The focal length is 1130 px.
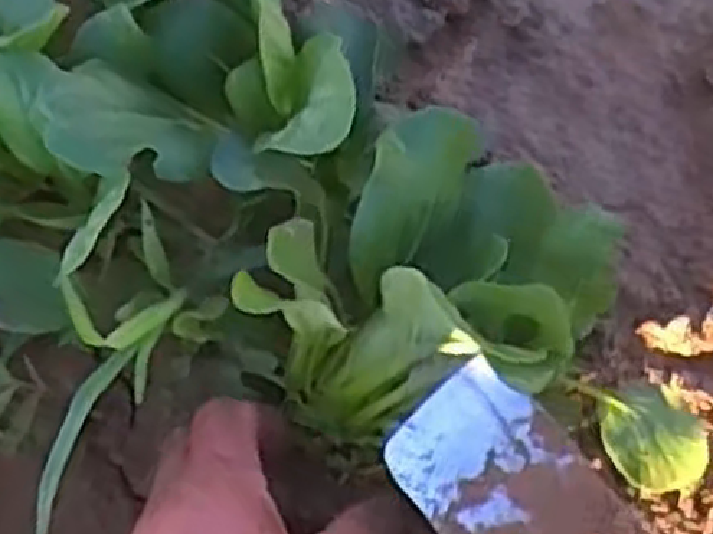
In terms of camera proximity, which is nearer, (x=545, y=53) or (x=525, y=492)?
(x=525, y=492)

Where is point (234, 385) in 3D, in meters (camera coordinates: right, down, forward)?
(-0.049, 0.047, 0.454)

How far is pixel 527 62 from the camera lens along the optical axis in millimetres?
490

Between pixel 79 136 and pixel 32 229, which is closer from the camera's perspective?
pixel 79 136

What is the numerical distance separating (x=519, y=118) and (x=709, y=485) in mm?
172

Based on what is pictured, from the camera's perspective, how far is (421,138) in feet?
1.31

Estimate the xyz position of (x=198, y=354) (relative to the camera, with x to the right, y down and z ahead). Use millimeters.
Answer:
(-65, 36, 471)

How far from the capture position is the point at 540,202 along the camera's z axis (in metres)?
0.44

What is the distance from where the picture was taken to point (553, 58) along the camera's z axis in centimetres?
48.9

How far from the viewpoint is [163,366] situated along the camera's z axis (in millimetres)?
472

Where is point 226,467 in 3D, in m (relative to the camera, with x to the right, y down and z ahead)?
(-0.044, 0.069, 0.391)

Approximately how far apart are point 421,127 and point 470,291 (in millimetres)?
64

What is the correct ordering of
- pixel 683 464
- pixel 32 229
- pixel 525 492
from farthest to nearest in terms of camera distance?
pixel 32 229 → pixel 683 464 → pixel 525 492

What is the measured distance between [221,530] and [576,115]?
23.7 centimetres

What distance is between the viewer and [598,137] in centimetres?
48.4

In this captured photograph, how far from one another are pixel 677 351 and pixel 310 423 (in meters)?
0.15

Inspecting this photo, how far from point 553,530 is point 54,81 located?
0.23 metres

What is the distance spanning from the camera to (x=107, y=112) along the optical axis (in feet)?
1.27

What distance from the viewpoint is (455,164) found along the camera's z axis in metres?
0.42

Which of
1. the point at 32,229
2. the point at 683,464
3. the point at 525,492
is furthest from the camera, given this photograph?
the point at 32,229

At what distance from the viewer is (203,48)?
42.8 cm

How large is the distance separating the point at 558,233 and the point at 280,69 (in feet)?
0.38
